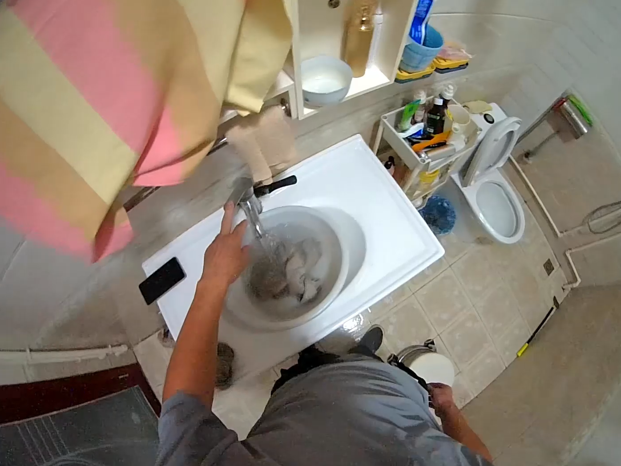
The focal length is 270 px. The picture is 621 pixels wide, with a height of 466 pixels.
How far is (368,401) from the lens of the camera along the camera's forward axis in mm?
327

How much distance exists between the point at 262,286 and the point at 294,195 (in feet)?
0.90

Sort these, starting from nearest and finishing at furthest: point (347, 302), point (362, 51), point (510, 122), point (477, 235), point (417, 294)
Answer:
1. point (362, 51)
2. point (347, 302)
3. point (510, 122)
4. point (417, 294)
5. point (477, 235)

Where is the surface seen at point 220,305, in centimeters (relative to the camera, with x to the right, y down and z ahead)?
(-15.2, 11.8, 42.7)

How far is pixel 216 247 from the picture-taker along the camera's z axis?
1.692 feet

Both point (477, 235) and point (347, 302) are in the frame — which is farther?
point (477, 235)

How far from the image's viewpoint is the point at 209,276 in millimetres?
466

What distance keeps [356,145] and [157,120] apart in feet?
2.10

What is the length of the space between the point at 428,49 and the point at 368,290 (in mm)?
599

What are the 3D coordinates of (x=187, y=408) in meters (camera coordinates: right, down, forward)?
(-0.182, 0.241, 0.298)

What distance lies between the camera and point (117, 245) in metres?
0.39

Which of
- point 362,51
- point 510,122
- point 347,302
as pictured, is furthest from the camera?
point 510,122

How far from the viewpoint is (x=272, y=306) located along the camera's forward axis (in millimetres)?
748

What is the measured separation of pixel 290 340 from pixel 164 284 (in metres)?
0.42

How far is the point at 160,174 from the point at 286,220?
0.48 meters

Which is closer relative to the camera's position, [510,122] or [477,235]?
[510,122]

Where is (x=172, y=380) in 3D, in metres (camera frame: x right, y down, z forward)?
(-0.218, 0.220, 0.335)

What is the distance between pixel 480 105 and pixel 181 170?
49.57 inches

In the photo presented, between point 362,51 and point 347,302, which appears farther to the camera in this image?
point 347,302

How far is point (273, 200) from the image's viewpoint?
2.562 ft

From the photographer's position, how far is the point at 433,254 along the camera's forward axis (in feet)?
2.37

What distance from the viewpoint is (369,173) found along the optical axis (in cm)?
79.1

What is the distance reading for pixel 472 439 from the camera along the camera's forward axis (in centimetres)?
35.0
